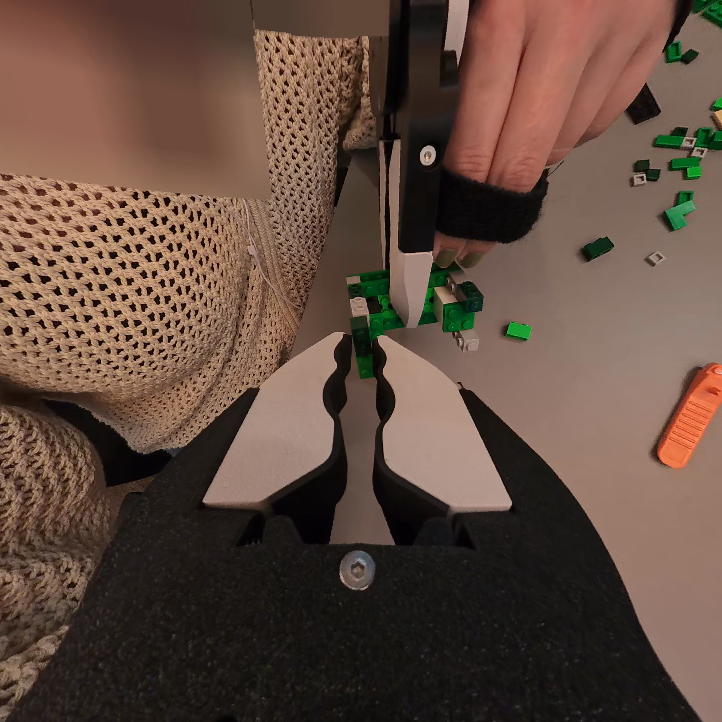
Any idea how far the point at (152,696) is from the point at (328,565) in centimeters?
2.5 cm
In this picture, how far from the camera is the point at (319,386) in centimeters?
9.5 cm
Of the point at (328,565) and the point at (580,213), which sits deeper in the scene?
the point at (580,213)
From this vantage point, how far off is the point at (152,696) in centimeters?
3.7 cm
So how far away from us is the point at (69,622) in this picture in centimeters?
16.8 cm
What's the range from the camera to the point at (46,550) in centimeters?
17.9 cm
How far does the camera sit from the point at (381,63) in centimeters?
12.0 cm
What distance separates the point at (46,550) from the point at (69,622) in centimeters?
4.3 cm
